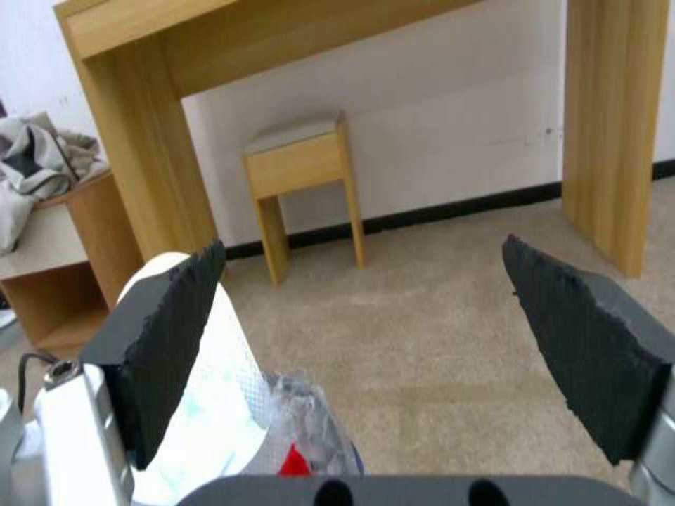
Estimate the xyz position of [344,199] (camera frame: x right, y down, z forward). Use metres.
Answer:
(0.023, -0.177, 1.443)

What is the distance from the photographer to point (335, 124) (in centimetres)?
110.9

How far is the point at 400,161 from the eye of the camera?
1.362 meters

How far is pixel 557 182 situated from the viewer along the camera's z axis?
4.209 feet

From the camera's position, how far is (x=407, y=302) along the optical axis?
1.029 meters

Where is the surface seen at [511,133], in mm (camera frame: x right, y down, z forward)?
(639, -339, 1259)

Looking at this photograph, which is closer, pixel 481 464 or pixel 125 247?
pixel 481 464

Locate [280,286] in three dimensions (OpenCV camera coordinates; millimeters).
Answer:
(-219, 89, 1302)

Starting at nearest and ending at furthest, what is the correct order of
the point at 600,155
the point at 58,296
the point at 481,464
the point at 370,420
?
the point at 481,464 → the point at 370,420 → the point at 600,155 → the point at 58,296

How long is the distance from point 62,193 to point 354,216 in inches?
36.29

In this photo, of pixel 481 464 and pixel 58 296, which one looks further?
pixel 58 296

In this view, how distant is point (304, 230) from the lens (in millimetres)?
1518

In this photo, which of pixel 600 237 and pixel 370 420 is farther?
pixel 600 237

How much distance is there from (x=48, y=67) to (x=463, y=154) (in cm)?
176.1

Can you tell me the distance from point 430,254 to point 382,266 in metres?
0.171

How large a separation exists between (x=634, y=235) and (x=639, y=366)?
102.1 cm

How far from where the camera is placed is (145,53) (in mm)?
1143

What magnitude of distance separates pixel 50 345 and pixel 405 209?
4.547 ft

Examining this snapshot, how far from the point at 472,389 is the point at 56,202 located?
1220mm

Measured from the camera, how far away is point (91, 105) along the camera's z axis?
94.9 centimetres

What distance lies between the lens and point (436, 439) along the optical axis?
66.4 cm

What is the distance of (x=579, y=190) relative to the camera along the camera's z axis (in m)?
1.075

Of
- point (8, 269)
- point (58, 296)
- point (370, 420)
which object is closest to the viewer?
point (370, 420)
